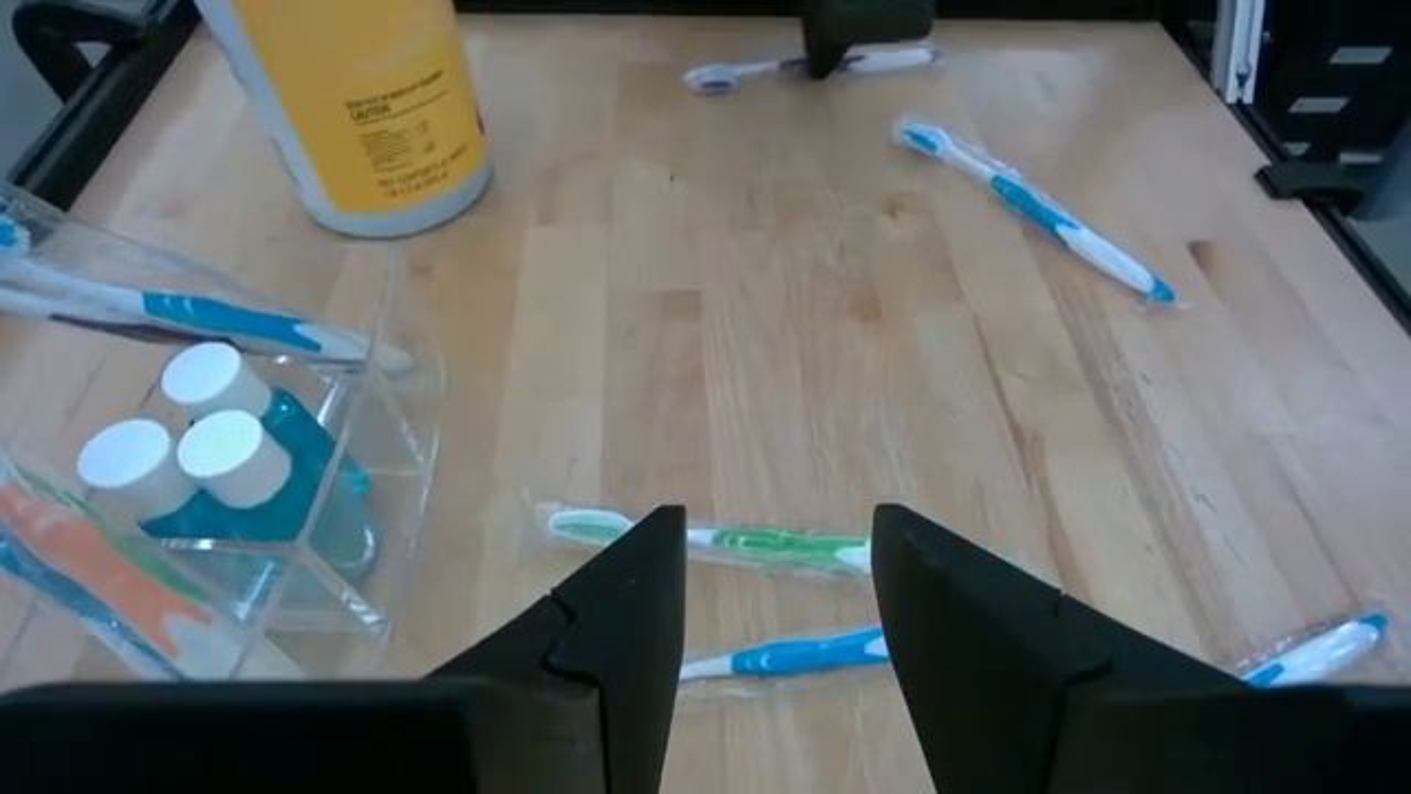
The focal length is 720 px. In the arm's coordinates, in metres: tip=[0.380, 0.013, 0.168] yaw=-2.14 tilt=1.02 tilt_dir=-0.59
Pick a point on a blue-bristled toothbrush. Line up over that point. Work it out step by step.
Blue-bristled toothbrush: pixel (796, 658)
Going straight down, the gripper lands at: (727, 767)
Offset right in the picture: about 0.025 m
Offset up in the picture: about 0.035 m
Picture right, in the arm's axes = (cos(yaw), sin(yaw)) = (cos(-2.14), sin(-2.14)) = (-0.539, -0.842)
Picture up, in the arm's axes = (-sin(yaw), cos(yaw)) = (0.842, -0.539)
Move = offset right * picture right + offset up * picture up = 0.025 * (-0.539, -0.842) + 0.035 * (0.842, -0.539) = (0.016, -0.040) m
Goal = tip + move = (0.380, 0.013) + (0.016, -0.040) = (0.396, -0.027) m
Distance to move = sqrt(0.016^2 + (-0.040)^2) = 0.043 m
Lined up before moving (within 0.02 m)? 0.043 >= 0.02, so no
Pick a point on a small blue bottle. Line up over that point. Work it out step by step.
Small blue bottle: pixel (212, 384)
Going straight down, the gripper lands at: (727, 767)
Offset right in the picture: about -0.157 m
Offset up in the picture: about 0.081 m
Picture right, in the arm's axes = (cos(yaw), sin(yaw)) = (cos(-2.14), sin(-2.14)) = (-0.539, -0.842)
Picture up, in the arm's axes = (-sin(yaw), cos(yaw)) = (0.842, -0.539)
Move = offset right * picture right + offset up * picture up = -0.157 * (-0.539, -0.842) + 0.081 * (0.842, -0.539) = (0.153, 0.089) m
Goal = tip + move = (0.380, 0.013) + (0.153, 0.089) = (0.533, 0.102) m
Distance to move = sqrt(0.153^2 + 0.089^2) = 0.177 m
Lined up before moving (within 0.02 m)? 0.177 >= 0.02, so no
